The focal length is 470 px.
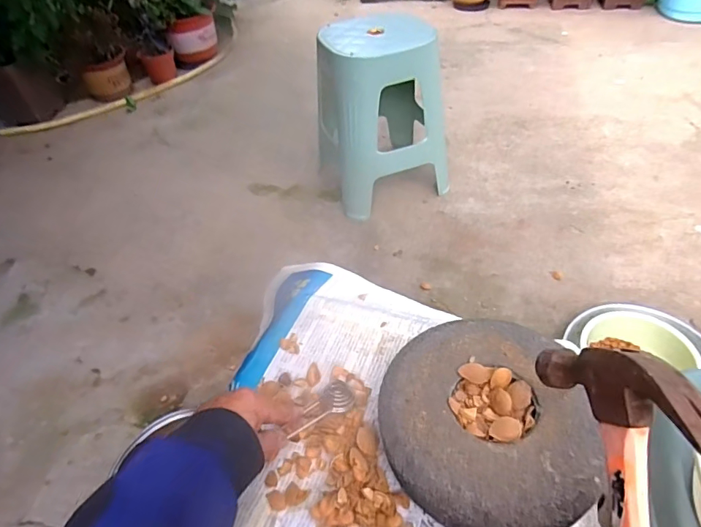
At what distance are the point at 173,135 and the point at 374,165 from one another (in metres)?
0.968

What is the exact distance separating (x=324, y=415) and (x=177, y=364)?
2.606ft

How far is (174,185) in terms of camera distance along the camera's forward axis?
1611 millimetres

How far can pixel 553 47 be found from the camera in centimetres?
217.7

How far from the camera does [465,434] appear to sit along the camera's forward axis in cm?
40.5

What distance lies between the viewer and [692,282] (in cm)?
112.9

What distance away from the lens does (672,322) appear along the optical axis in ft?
3.193

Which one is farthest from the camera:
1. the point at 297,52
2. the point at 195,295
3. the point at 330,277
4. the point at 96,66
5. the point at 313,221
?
the point at 297,52

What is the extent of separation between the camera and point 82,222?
1.497m

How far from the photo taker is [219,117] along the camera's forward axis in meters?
1.935

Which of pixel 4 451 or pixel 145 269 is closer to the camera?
pixel 4 451

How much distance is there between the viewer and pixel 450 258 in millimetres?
1251

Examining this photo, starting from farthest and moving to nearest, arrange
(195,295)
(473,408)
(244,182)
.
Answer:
(244,182) > (195,295) > (473,408)

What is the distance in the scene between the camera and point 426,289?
1173mm

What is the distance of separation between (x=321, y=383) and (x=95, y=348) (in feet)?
2.902

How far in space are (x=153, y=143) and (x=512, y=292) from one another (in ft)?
4.691

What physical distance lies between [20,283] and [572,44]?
7.975 ft

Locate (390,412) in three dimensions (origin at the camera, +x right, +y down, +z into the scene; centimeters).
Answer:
(3.7, 13.6, 42.6)

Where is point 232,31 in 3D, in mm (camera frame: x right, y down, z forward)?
(-633, -1246, 2506)

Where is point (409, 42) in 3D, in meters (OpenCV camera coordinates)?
(0.151, -0.563, 1.179)

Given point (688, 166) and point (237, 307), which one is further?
point (688, 166)

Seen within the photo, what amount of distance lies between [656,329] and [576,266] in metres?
0.289
